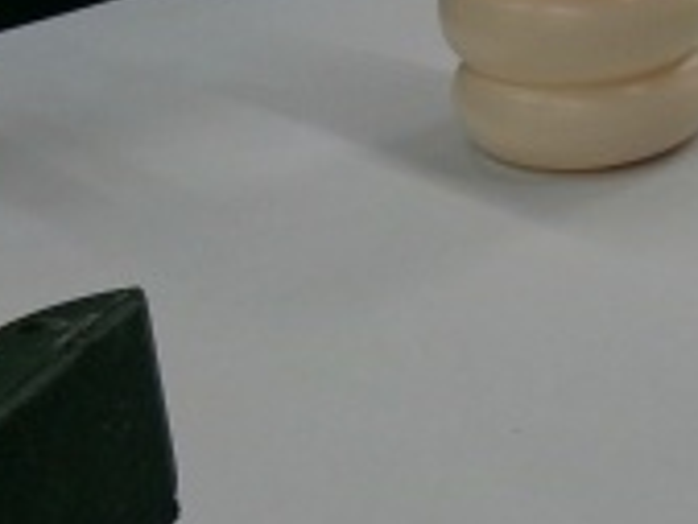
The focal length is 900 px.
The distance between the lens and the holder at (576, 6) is 290 mm.
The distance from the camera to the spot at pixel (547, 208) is 304 mm.
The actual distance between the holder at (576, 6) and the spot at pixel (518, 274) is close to 92 mm.
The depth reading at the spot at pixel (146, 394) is 90 mm.
